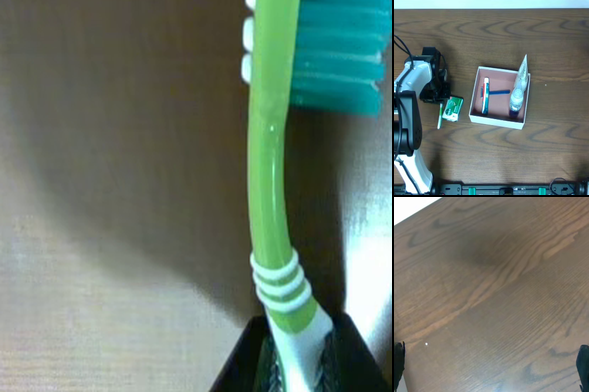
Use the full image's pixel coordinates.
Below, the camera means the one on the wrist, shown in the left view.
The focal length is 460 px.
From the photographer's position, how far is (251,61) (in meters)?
0.060

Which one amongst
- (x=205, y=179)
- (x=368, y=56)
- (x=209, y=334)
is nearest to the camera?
(x=368, y=56)

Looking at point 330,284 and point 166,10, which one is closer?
point 166,10

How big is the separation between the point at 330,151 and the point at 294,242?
0.019m

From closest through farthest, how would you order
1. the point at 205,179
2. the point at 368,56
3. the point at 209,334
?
1. the point at 368,56
2. the point at 205,179
3. the point at 209,334

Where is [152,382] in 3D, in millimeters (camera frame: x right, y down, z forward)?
(-9, 43, 113)

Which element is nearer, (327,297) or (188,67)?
(188,67)

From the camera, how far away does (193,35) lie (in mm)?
65

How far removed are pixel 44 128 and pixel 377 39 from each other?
0.052m

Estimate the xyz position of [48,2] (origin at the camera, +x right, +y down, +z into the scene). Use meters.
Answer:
(-0.019, -0.026, 0.066)

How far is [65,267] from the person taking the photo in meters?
0.095

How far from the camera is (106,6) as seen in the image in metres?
0.065

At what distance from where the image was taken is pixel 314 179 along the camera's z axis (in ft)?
0.246

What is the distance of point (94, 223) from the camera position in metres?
0.087

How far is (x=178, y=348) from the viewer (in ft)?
0.343

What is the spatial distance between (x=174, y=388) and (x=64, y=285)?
3.7 centimetres

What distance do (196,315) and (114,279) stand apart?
0.060ft

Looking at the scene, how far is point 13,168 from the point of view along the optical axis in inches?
3.27

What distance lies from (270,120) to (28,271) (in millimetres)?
59

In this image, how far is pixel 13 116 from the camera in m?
0.077

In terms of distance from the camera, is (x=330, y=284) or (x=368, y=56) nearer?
(x=368, y=56)

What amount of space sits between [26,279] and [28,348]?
2.2cm

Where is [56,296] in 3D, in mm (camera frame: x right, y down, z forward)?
(-27, 20, 100)
